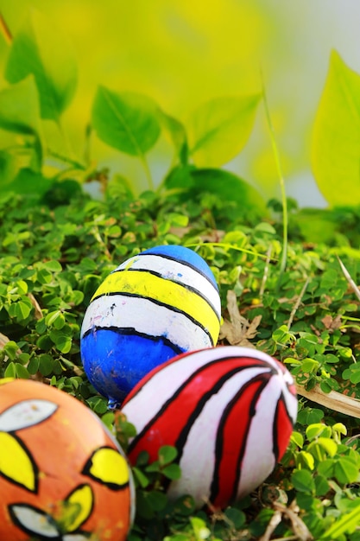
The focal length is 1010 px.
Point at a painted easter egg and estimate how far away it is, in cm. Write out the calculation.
Position in the image: (215, 420)
Edge pixels: (137, 430), (296, 408)
Apparent size = √((296 − 137)² + (430 − 408)²) = 161 px
Actual size ≈ 4.6 cm
Depth = focal length × actual size / apparent size = 1010 × 4.6 / 161 = 28.9 cm
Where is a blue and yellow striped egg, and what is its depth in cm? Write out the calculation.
Position in the image: (148, 318)
Edge pixels: (89, 377), (205, 261)
Apparent size = √((205 − 89)² + (377 − 261)²) = 164 px
Actual size ≈ 5.5 cm
Depth = focal length × actual size / apparent size = 1010 × 5.5 / 164 = 33.9 cm
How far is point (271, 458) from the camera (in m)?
0.292
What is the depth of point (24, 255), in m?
0.473
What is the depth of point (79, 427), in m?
0.279
